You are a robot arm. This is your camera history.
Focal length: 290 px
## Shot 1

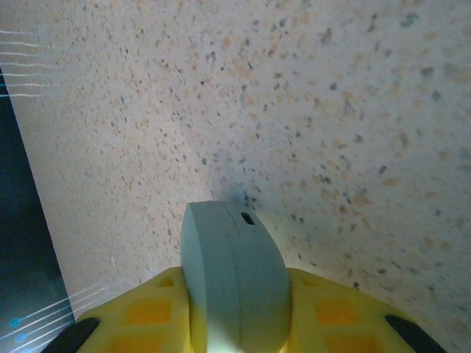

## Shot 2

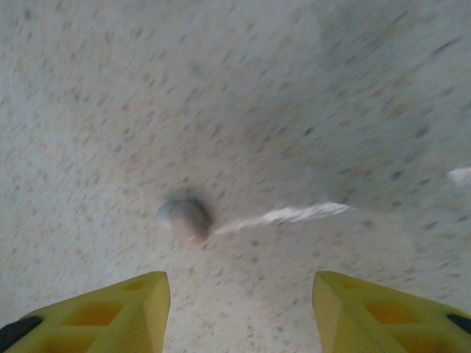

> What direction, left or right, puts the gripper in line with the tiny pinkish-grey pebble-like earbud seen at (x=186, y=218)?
Going by the photo, left.
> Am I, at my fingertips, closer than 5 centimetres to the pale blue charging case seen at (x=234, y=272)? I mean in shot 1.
Yep
